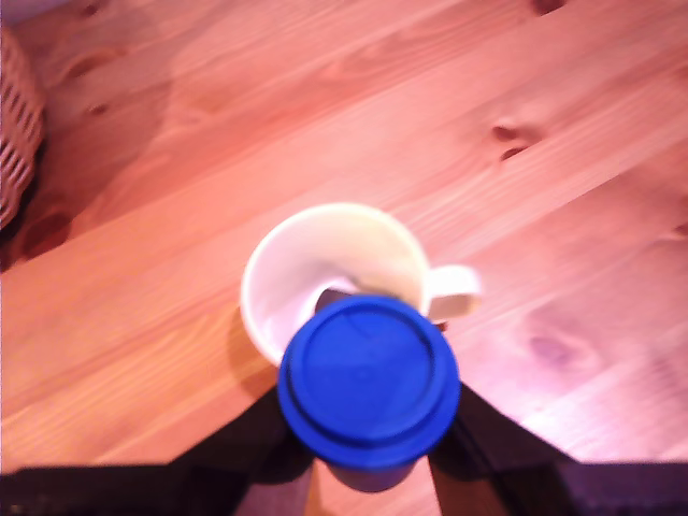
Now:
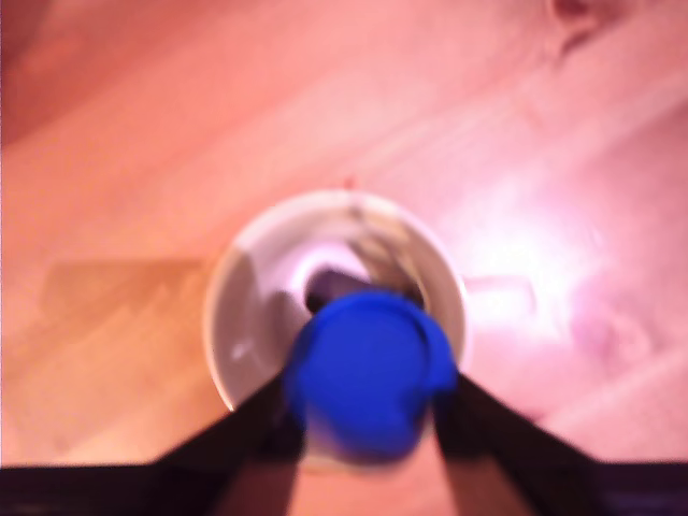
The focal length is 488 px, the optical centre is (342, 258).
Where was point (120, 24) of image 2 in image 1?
[199, 148]
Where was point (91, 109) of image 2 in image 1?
[171, 198]
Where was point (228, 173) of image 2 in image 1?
[263, 237]
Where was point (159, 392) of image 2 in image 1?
[191, 401]
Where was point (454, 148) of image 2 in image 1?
[429, 220]
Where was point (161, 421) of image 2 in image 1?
[189, 426]
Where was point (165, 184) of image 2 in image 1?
[216, 245]
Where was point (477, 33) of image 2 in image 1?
[441, 150]
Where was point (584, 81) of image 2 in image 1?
[519, 177]
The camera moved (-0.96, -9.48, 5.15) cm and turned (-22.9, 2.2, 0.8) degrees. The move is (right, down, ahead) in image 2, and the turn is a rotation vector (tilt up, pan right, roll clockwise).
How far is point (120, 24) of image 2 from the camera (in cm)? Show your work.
Match in image 1: (199, 148)
Lens distortion: small
Corrected for the turn = (199, 148) rotated by (22.9, -2.2, -0.8) degrees = (144, -92)
Parallax in y = -92 - 24 = -116 px
Pixels from centre = -92 - 258 = -350 px
Depth = (focal length * move down - pixels from centre * move ahead) / parallax = (488 * (-9.48) - (-350) * 5.15) / (-116) = (-4626.24 - (-1802.5)) / (-116) = -2823.74 / (-116) = 24.3 cm
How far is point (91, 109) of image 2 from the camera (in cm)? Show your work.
Match in image 1: (171, 198)
Lens distortion: small
Corrected for the turn = (171, 198) rotated by (22.9, -2.2, -0.8) degrees = (120, -22)
Parallax in y = -22 - 109 = -131 px
Pixels from centre = -22 - 258 = -280 px
Depth = (focal length * move down - pixels from centre * move ahead) / parallax = (488 * (-9.48) - (-280) * 5.15) / (-131) = (-4626.24 - (-1442)) / (-131) = -3184.24 / (-131) = 24.3 cm
